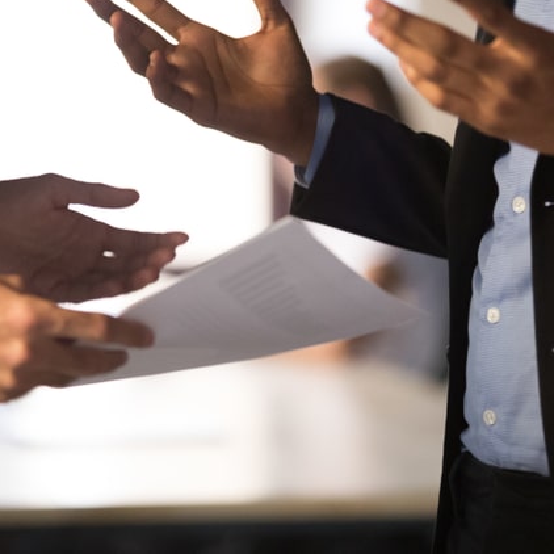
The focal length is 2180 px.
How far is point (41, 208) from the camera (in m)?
1.65
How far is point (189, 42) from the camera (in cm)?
169.3
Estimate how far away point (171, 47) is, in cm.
169.7
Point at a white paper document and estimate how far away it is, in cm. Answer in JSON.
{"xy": [257, 306], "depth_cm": 142.6}
